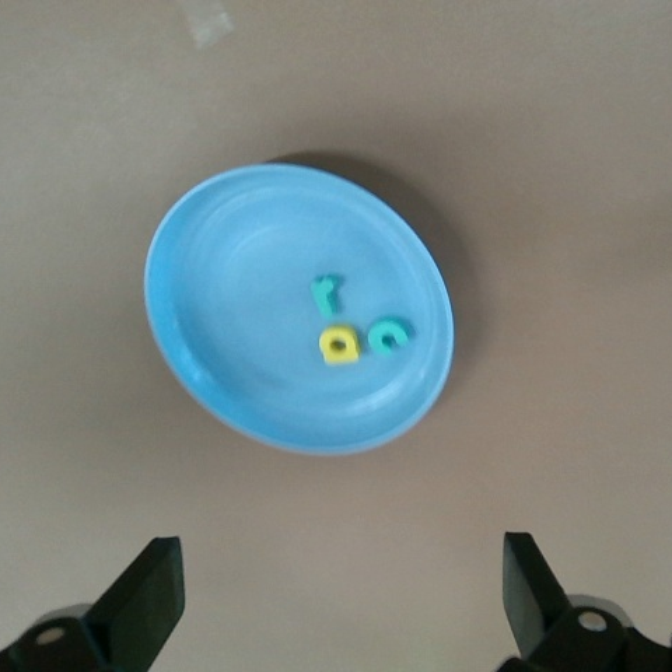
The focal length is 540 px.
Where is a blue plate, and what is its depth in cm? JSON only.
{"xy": [241, 248], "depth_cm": 33.6}
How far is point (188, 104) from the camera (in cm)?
30.4
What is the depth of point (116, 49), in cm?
29.7
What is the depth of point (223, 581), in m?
0.521
